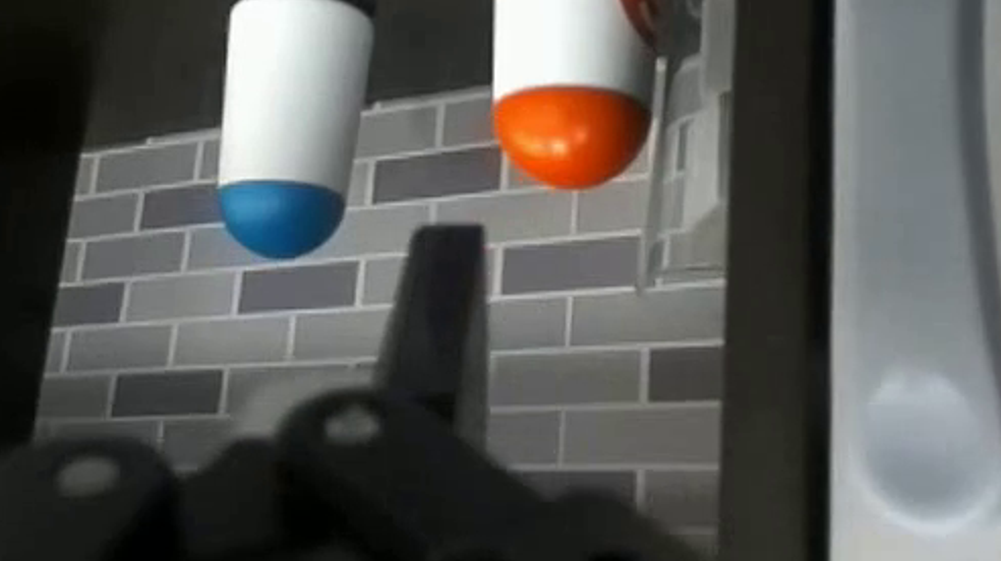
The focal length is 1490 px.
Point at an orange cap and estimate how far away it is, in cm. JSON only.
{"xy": [570, 129], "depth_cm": 26.3}
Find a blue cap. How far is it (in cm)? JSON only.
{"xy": [281, 214], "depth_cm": 33.4}
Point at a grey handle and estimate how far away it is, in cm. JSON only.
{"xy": [914, 265], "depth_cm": 17.4}
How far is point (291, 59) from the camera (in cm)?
34.1
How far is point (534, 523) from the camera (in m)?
0.096
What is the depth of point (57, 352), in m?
0.458
